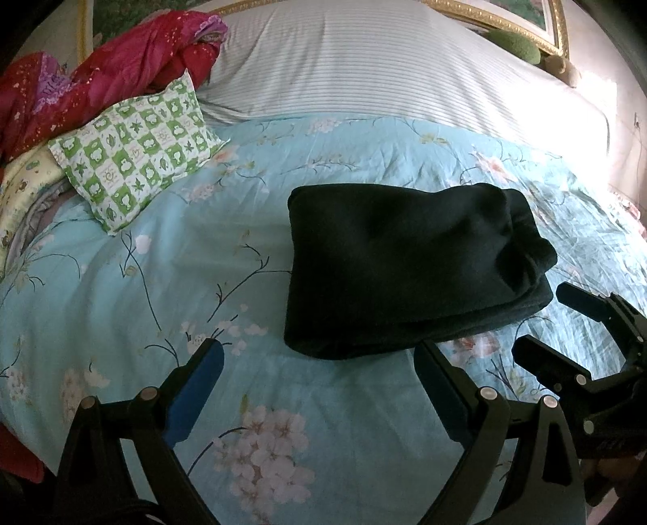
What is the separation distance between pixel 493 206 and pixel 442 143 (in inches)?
13.34

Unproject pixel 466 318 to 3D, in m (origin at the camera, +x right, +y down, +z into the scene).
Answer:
(0.112, 0.036, 0.163)

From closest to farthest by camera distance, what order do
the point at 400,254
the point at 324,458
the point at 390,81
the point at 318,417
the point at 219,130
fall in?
the point at 324,458 < the point at 318,417 < the point at 400,254 < the point at 390,81 < the point at 219,130

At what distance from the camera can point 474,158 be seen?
1.435ft

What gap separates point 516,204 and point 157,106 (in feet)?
2.15

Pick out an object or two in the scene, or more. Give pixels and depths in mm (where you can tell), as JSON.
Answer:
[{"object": "light blue floral bedspread", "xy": [282, 170], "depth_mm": 422}, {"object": "dark pants", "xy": [409, 266], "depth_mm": 184}, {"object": "red quilt", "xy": [105, 72]}, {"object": "striped sheet", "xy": [384, 68], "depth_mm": 437}]

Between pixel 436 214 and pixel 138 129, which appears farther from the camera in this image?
pixel 138 129

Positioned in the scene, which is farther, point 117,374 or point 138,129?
point 138,129

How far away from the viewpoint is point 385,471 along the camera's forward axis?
0.12 meters

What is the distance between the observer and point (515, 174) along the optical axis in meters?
0.41

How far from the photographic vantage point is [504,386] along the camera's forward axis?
0.15 metres

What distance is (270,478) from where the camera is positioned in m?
0.12

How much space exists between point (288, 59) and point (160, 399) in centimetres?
68.4

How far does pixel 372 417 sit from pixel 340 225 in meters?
0.15

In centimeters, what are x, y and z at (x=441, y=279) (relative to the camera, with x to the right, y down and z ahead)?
(9.5, 0.7, 17.6)

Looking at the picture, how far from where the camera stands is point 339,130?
506 mm

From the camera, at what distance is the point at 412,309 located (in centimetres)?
16.4

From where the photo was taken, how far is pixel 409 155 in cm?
43.5
